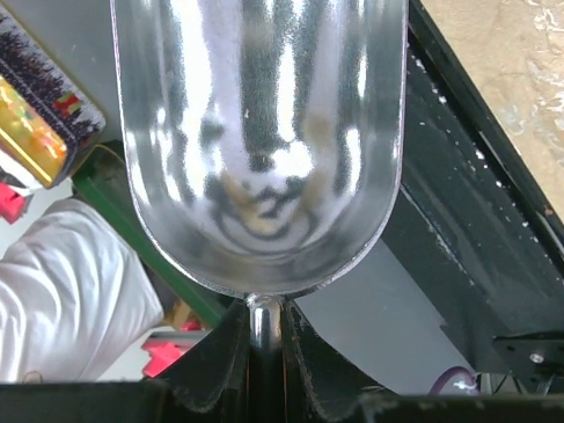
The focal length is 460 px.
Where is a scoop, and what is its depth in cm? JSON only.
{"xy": [261, 63], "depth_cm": 10.2}
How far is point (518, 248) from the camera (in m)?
0.305
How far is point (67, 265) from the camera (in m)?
0.802
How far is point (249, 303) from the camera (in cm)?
11.6
